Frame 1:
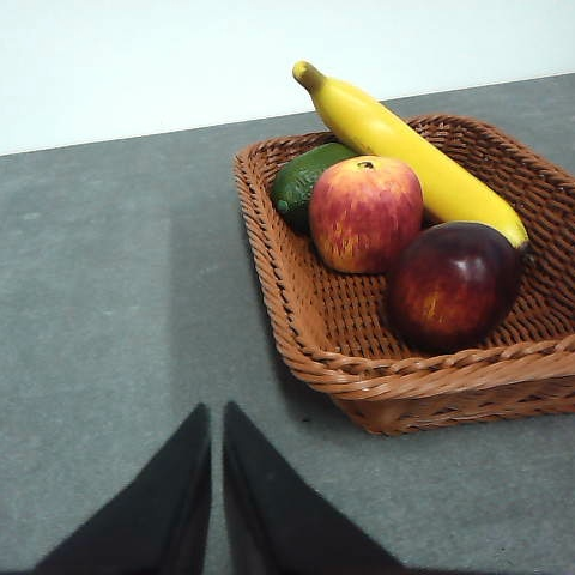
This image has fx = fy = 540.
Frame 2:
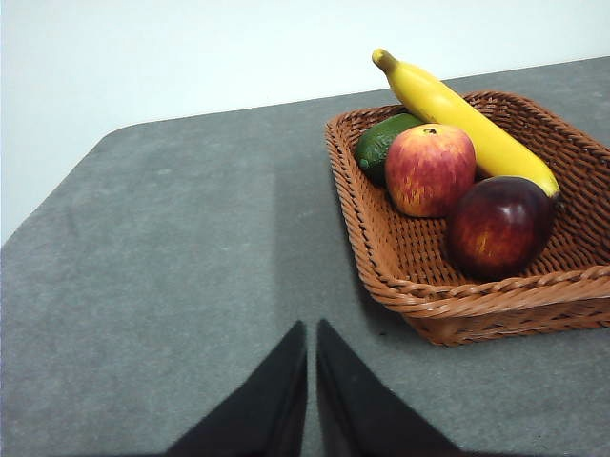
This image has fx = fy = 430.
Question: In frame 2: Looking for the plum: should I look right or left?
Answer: right

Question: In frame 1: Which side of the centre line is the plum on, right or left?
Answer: right

